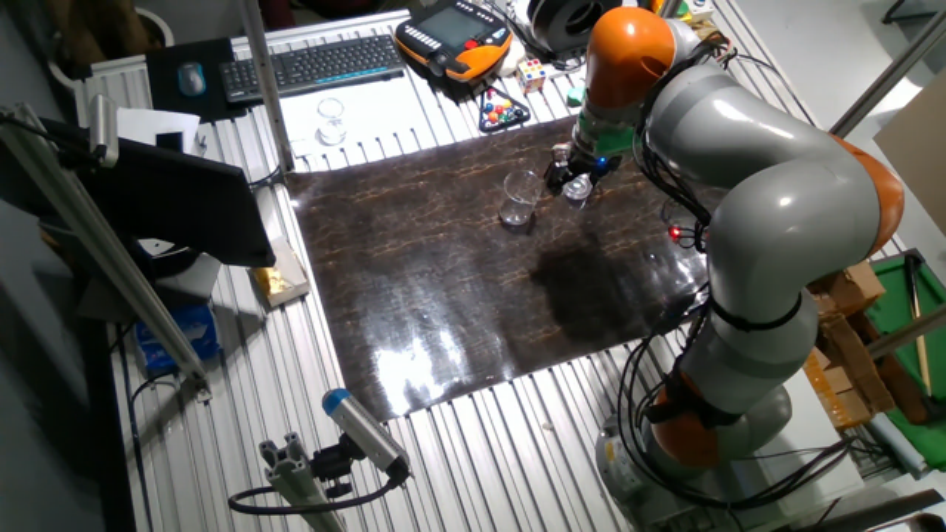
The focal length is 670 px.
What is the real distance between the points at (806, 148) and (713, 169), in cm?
10.8
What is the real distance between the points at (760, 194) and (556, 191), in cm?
61.3
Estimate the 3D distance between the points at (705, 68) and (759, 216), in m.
0.271
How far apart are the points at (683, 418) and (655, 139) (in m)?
0.388
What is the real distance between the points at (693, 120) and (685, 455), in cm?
46.8
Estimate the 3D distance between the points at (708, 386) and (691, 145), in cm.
32.3
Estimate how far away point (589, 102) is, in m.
1.080
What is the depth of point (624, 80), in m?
0.977
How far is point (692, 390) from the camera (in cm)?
92.5
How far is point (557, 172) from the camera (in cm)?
123.5
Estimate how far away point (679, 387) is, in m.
0.945
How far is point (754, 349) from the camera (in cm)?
82.9
